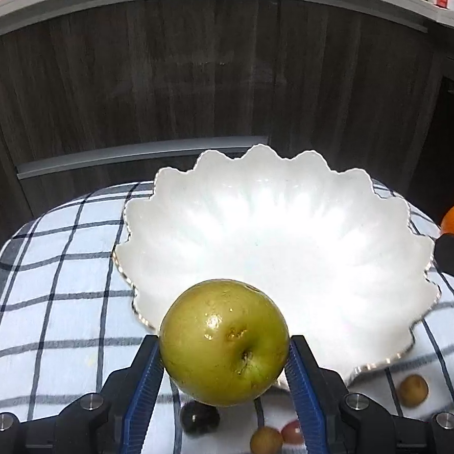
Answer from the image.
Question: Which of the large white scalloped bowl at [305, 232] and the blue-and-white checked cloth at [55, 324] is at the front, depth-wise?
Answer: The blue-and-white checked cloth is nearer.

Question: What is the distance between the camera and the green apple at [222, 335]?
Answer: It's about 0.097 m away.

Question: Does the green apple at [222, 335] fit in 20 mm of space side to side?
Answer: no

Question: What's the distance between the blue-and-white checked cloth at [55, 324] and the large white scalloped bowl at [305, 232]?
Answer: approx 0.279 m

